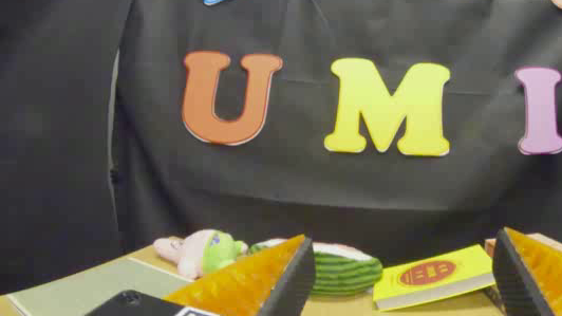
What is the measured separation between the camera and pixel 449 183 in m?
0.851

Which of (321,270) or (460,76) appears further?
(460,76)

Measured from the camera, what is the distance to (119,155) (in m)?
1.151

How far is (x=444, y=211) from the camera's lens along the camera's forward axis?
863 millimetres

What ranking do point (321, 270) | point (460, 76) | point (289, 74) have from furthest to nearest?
point (289, 74) → point (460, 76) → point (321, 270)

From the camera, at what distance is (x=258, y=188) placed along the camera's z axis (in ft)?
3.328

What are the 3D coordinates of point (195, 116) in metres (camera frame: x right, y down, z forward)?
(-0.277, -0.136, 1.061)

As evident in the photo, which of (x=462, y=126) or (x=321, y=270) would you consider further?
(x=462, y=126)

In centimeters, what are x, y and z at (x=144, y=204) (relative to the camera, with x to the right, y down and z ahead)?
(-49.9, 20.3, 112.6)

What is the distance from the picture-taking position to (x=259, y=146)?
100.6 centimetres

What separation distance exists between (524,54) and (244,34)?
34.12 inches

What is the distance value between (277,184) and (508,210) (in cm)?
68.0

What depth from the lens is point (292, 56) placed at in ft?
3.152

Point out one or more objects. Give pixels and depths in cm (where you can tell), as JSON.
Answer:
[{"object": "yellow book", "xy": [434, 276], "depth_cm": 64.8}, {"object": "grey-green mat", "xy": [77, 295]}, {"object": "green striped watermelon-like plush", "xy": [344, 271], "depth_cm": 69.0}]

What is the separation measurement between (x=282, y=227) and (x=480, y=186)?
58.4cm

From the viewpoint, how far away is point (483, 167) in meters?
0.815

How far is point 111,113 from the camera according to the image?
1.122 metres

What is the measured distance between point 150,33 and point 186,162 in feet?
1.684
